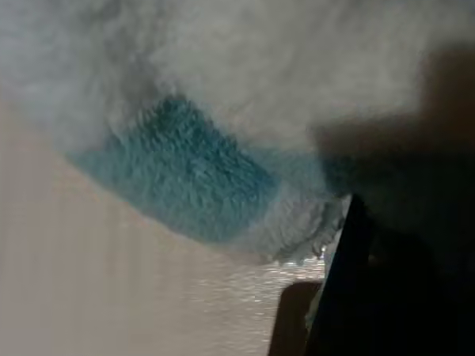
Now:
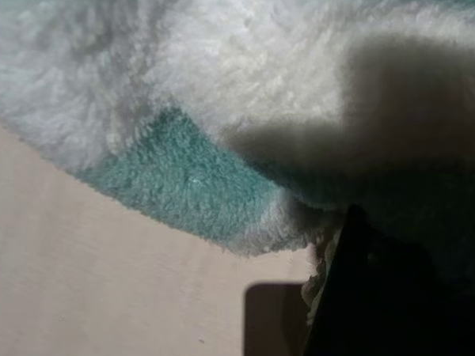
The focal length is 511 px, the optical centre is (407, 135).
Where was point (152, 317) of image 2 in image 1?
out of view
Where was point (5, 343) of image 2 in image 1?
out of view
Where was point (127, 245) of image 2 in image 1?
out of view
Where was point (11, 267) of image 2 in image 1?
out of view
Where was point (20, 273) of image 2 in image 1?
out of view
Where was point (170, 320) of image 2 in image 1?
out of view
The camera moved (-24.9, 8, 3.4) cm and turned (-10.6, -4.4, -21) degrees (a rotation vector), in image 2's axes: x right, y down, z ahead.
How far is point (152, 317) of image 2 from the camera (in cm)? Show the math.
Match in image 1: out of view, so can't triangulate
Estimated depth ≈ 17.3 cm
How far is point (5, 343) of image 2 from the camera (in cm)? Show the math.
Match in image 1: out of view, so can't triangulate
Estimated depth ≈ 18.4 cm
